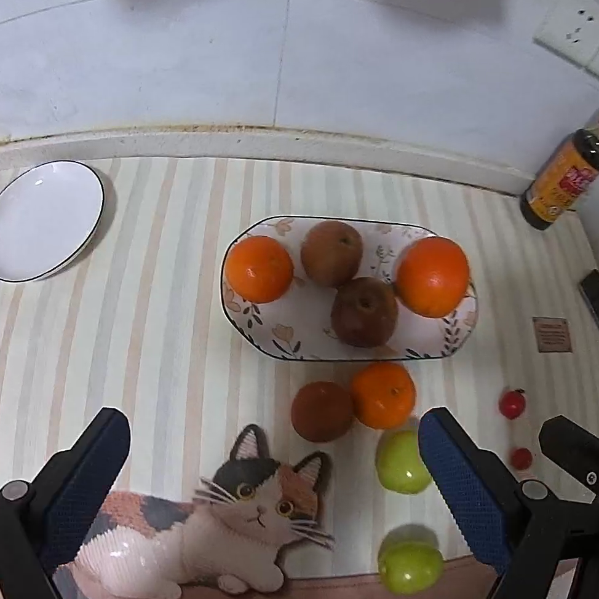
Query: To stack the orange at x=257, y=264 on top of the brown fruit at x=366, y=308, which way across the picture must the orange at x=257, y=264 be moved, right or left?
A: left
B: right
Result: B
Query: If this image were projected onto a thin screen and watched from in front of the screen, would the orange at x=257, y=264 appear to the right or left of the brown fruit at x=366, y=308?
A: left
B: right
Result: A
Query: Moving sideways, through which edge could the white oval plate at x=42, y=219 leave the frame after the shorter trip: left or right?
A: left
B: right
Result: A
Query: To spot the white oval plate at x=42, y=219 near the end of an edge-to-edge sweep of the photo, should the sweep begin at the right or left edge?
A: right
B: left
Result: A
Query: Assuming grippers parked at each side edge of the image and the closer one picks things up, will the left gripper pick up the apple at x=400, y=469?
A: no
B: yes
Result: A
